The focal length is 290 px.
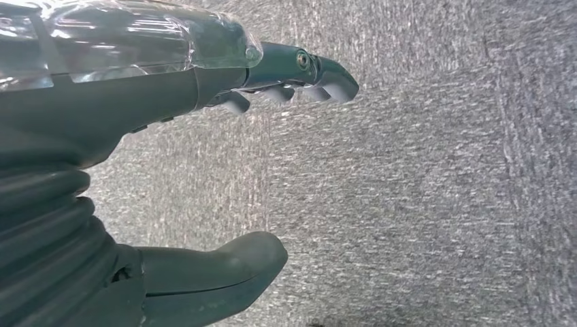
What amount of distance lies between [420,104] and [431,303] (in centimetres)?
34.6

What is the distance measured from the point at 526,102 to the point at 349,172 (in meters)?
0.312

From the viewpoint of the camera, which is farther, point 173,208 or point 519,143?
point 173,208

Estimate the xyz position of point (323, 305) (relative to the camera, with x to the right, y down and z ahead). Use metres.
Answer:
(0.066, 0.273, 0.553)

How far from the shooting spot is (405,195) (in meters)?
0.527

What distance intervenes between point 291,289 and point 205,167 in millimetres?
369

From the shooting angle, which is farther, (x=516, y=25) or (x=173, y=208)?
(x=173, y=208)

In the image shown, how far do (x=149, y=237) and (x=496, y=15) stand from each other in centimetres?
92.9

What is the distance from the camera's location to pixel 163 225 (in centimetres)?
78.6

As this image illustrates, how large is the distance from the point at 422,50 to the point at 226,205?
537 mm

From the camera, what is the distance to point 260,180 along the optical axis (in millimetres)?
672

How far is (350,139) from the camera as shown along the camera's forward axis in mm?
594

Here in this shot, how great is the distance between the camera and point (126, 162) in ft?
3.004

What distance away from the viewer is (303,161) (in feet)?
2.078

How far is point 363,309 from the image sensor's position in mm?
520

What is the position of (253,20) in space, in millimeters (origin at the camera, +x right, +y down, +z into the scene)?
(-94, -377, 781)

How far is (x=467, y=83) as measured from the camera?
20.33 inches

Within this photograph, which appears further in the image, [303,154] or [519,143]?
[303,154]

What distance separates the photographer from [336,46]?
650mm

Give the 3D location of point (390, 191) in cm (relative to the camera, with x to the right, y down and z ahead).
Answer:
(18.7, 5.6, 54.0)

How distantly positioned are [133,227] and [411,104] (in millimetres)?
797
